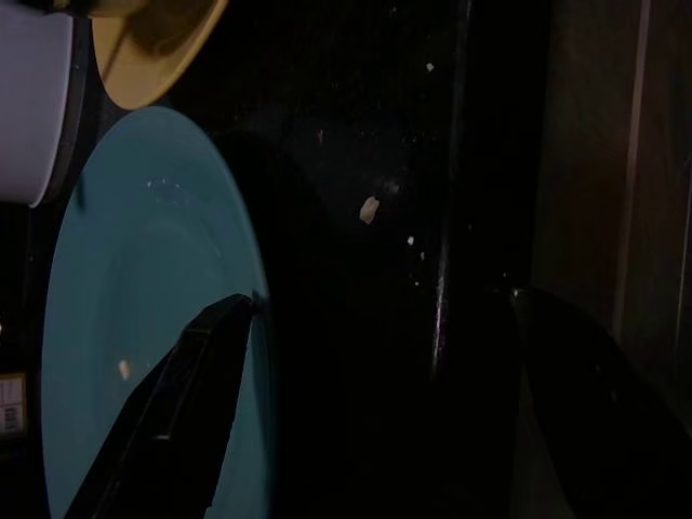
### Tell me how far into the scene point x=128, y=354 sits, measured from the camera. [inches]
Looks like 7.8 inches.

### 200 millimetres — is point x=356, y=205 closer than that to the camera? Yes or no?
yes

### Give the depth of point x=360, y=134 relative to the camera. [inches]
Approximately 4.8 inches.

